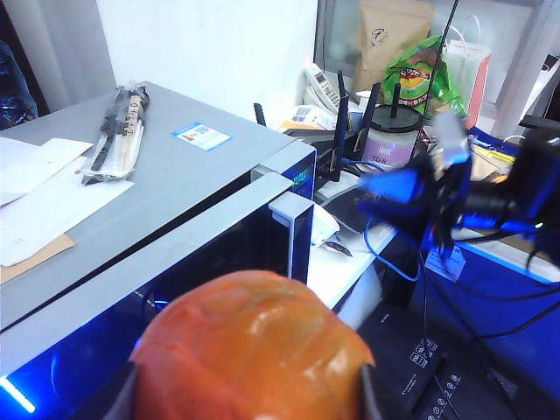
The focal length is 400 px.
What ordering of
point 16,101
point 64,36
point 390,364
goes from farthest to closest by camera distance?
point 390,364 → point 64,36 → point 16,101

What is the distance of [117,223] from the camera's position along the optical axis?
36.3cm

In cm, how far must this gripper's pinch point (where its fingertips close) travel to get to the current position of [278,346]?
0.9

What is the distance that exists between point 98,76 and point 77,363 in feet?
1.818

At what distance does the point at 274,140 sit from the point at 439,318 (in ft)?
2.009

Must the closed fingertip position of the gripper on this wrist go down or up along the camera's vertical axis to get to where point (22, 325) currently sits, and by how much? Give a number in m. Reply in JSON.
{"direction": "down", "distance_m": 0.042}

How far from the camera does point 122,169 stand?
418 millimetres

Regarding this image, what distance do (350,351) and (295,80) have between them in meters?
1.069

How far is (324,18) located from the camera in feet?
3.870

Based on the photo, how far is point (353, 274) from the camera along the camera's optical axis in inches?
26.95

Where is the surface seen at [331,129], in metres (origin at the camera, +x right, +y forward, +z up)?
(0.113, 1.033, 0.211)

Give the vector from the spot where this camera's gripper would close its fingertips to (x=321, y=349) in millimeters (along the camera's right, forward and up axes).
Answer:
(18, 4, 3)

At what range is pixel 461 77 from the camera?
94.7 centimetres

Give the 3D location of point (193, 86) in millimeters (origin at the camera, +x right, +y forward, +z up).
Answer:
(-191, 811, 254)

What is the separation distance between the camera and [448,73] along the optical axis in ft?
3.045

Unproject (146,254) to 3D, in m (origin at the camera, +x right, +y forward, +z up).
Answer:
(-0.120, 0.338, -0.037)

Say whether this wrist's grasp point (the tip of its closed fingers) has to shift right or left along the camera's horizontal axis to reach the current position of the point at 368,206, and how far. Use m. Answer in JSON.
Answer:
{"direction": "right", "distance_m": 0.101}

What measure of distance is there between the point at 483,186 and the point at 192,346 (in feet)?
1.385

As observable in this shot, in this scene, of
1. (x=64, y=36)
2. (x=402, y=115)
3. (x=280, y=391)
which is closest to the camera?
(x=280, y=391)

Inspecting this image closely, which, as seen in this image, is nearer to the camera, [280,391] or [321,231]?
[280,391]

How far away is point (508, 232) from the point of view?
1.437 feet

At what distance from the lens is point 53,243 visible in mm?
337

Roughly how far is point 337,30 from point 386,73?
1.067ft

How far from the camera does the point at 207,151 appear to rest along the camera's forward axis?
0.466 m

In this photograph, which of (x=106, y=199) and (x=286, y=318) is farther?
(x=106, y=199)

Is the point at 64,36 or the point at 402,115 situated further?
the point at 402,115
